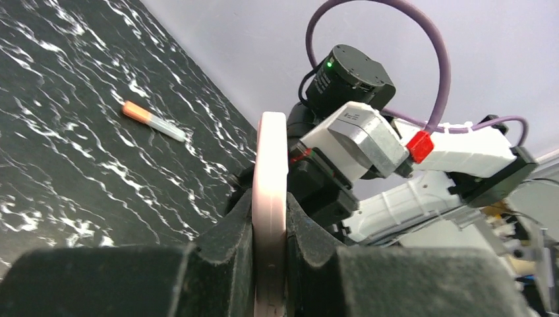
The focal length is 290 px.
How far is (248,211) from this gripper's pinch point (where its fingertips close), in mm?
43

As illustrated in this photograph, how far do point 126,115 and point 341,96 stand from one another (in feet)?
1.291

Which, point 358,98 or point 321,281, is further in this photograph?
point 358,98

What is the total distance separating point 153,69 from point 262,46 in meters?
0.273

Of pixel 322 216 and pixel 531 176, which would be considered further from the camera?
pixel 531 176

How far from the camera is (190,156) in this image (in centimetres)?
54.9

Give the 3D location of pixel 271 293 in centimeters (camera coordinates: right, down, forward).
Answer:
(-0.1, 5.0, 10.8)

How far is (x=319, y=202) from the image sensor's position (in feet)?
0.742

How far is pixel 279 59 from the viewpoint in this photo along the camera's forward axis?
2.382ft

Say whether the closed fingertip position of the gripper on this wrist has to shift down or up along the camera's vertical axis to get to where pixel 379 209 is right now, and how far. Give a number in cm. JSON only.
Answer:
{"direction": "down", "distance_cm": 7.1}

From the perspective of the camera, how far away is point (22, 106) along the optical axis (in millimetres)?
371

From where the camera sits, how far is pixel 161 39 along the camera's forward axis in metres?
0.682

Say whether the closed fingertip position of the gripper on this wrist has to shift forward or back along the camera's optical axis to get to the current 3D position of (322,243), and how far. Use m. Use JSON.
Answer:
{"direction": "back", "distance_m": 0.070}

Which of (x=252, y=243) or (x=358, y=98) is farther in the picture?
(x=358, y=98)

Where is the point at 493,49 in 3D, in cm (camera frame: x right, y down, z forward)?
(46.6, -23.8, 59.8)

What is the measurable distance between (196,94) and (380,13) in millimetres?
452

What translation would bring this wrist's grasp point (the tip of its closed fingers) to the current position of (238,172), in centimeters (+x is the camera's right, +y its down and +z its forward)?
(-7.6, 0.8, 48.3)

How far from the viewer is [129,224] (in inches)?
15.53

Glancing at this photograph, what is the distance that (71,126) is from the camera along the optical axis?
0.406 metres

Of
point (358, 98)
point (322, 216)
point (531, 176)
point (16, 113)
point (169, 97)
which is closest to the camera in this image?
point (322, 216)

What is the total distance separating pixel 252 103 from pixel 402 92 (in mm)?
387

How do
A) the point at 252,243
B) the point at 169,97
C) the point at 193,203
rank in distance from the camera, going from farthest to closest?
the point at 169,97 > the point at 193,203 > the point at 252,243

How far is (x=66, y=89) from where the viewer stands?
1.411 ft

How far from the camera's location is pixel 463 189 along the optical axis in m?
0.440

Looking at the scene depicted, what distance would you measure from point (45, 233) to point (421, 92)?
2.471 ft

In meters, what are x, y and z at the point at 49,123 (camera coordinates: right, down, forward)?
(-0.308, -0.051, 0.385)

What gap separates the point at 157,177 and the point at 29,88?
209mm
